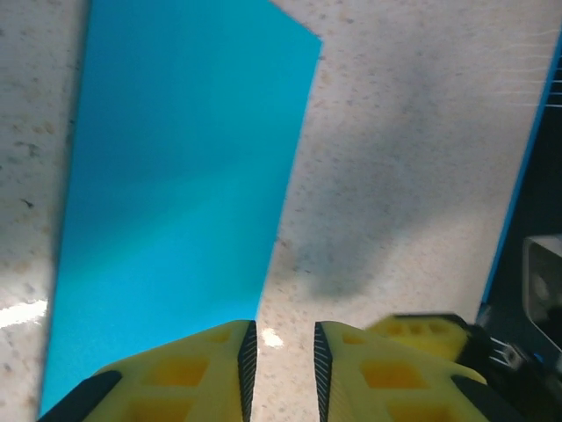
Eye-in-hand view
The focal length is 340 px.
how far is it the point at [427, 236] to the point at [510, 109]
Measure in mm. 213 mm.
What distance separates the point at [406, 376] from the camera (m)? 0.066 m.
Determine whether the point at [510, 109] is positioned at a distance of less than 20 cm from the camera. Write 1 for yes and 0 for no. 0
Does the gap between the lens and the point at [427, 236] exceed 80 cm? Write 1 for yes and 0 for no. 0
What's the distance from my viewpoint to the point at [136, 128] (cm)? 11.1 cm.
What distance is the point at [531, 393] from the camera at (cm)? 15.0 cm.
